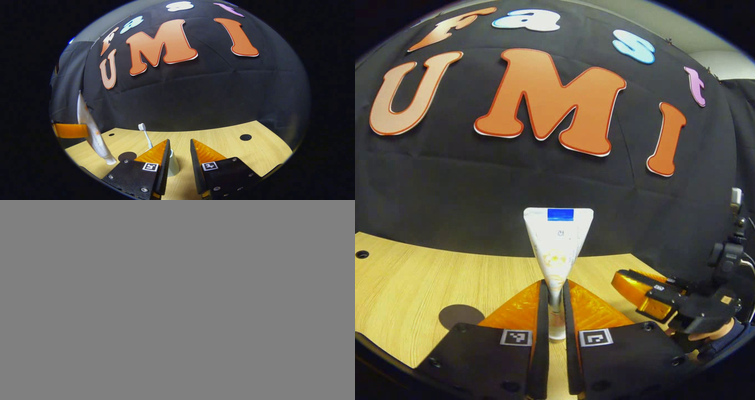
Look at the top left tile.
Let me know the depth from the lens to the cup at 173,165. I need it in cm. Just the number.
17.6
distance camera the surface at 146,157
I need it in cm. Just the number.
9.2
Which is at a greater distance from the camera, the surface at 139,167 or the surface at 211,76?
surface at 211,76
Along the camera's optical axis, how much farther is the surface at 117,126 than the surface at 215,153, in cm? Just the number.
56.2
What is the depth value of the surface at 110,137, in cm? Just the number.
49.6
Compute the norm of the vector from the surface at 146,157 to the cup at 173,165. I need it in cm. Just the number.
12.4
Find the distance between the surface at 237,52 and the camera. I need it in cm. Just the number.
25.3
